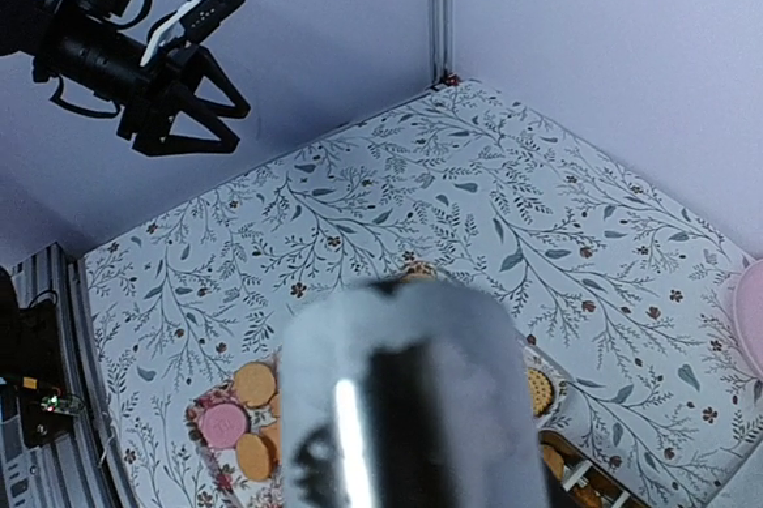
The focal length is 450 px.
Distance from the end of the fingers to the golden cookie at x=254, y=383, please. (Unit: metres) 0.324 m.
To grab the flowered tray at x=251, y=494, do I steer left or right? Left.
What's the camera's distance to the flowered tray at x=251, y=494? (Unit: metres) 0.295 m.
